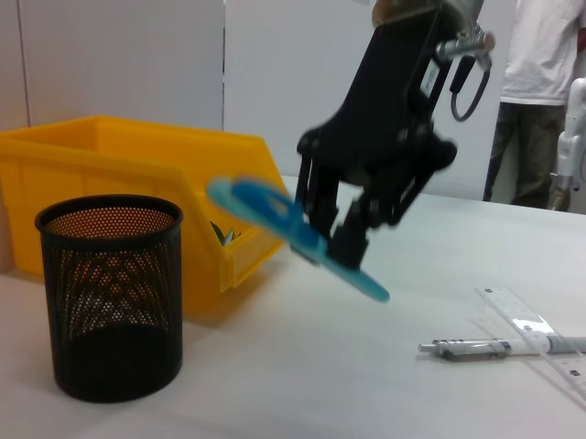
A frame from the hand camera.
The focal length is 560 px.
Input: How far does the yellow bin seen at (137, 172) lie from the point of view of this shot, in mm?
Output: 398 mm
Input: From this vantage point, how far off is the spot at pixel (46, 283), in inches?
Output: 12.6 in
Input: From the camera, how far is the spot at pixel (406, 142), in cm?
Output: 28.7 cm
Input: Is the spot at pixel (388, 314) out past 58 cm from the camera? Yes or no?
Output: no
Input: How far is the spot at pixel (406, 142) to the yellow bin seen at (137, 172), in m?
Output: 0.201 m
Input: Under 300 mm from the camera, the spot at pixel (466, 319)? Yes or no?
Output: no
